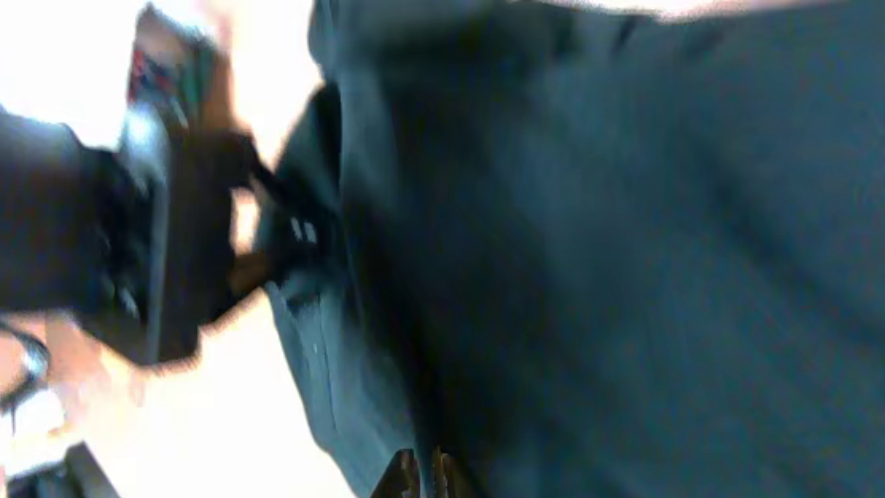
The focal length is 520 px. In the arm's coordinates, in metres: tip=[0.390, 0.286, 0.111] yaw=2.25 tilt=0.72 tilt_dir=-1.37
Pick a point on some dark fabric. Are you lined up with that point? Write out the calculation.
Dark fabric: pixel (624, 299)
Where the gripper would land, going straight down: (629, 358)
Error right in the image ≈ -0.003 m
Error up in the image ≈ 0.020 m
Image right, in the arm's axes = (cos(yaw), sin(yaw)) = (cos(2.25), sin(2.25)) = (-0.628, 0.778)
Image up, in the arm's axes = (-sin(yaw), cos(yaw)) = (-0.778, -0.628)
Move = error right × image right + error up × image up = -0.003 × (-0.628, 0.778) + 0.020 × (-0.778, -0.628) = (-0.014, -0.015) m
New position = tip + move = (0.390, 0.286) + (-0.014, -0.015) = (0.376, 0.271) m
Distance to move = √((-0.014)² + (-0.015)²) = 0.021 m
Lined up (within 0.02 m)? 0.021 ≥ 0.02, so no
